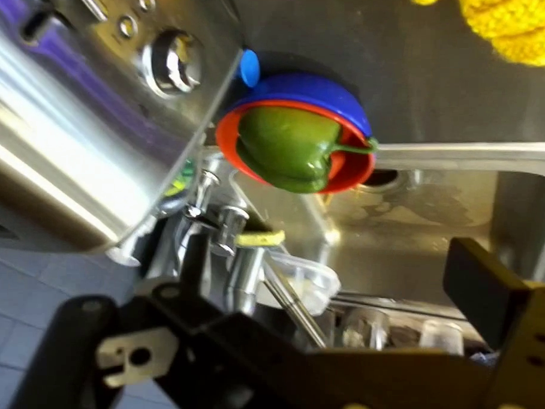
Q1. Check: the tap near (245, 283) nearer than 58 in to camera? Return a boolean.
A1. True

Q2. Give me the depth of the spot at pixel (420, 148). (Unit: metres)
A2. ~0.422 m.

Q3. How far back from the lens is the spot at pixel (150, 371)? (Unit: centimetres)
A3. ~11.3 cm.

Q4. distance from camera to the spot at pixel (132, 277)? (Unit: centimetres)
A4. ~65.6 cm.

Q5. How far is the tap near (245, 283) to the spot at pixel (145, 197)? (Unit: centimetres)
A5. ~47.7 cm.

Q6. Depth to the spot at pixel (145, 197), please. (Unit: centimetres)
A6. ~25.3 cm.

